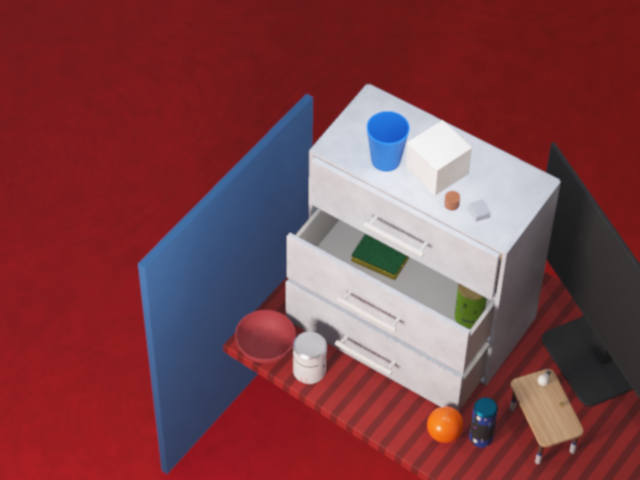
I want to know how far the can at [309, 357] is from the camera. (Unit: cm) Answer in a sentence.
The can at [309, 357] has a depth from the camera of 420 cm.
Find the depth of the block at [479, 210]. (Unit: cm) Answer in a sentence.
From the viewpoint of this photo, the block at [479, 210] is 392 cm away.
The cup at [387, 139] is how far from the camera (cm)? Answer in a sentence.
The cup at [387, 139] lies at roughly 402 cm from the camera.
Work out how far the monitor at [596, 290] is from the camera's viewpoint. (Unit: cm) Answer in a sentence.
Looking through the camera, the monitor at [596, 290] is about 417 cm away.
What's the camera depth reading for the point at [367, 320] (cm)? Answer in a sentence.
From the viewpoint of this photo, the point at [367, 320] is 418 cm away.
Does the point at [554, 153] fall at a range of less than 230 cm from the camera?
No.
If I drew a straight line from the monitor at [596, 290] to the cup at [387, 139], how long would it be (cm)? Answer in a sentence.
In the real scene, the monitor at [596, 290] and the cup at [387, 139] are separated by 59 cm, point to point.
